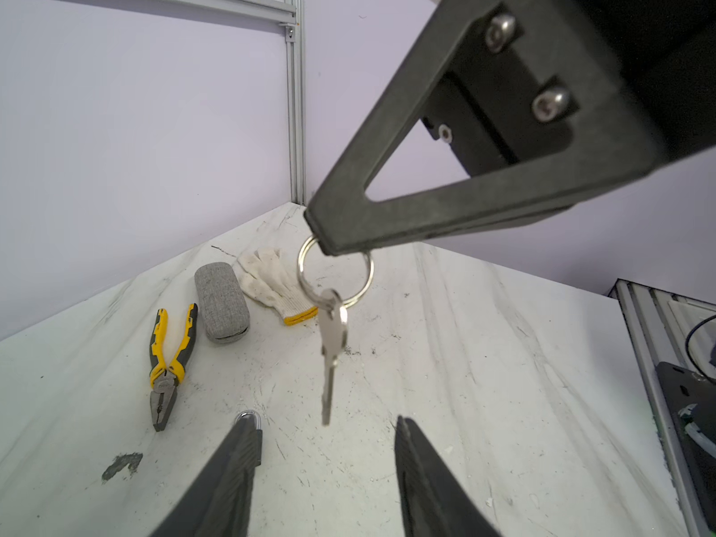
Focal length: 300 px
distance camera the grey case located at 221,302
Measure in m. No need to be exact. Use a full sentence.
Along the camera's viewing axis, the grey case located at 221,302 is 0.39 m out.
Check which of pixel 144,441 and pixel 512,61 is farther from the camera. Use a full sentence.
Depth comparison of pixel 144,441 and pixel 512,61: the farther is pixel 144,441.
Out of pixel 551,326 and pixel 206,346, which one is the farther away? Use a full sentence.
Of pixel 551,326 and pixel 206,346, the more remote from the camera is pixel 551,326.
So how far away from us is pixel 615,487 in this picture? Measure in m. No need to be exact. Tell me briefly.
The depth at pixel 615,487 is 0.30 m.
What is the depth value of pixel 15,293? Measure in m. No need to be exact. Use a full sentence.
From where the picture was taken, pixel 15,293 is about 0.37 m away.
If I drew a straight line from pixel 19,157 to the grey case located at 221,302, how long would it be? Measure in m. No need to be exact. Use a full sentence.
The grey case located at 221,302 lies at a distance from pixel 19,157 of about 0.30 m.
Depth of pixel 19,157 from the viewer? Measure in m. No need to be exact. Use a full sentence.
From where the picture was taken, pixel 19,157 is about 0.33 m away.
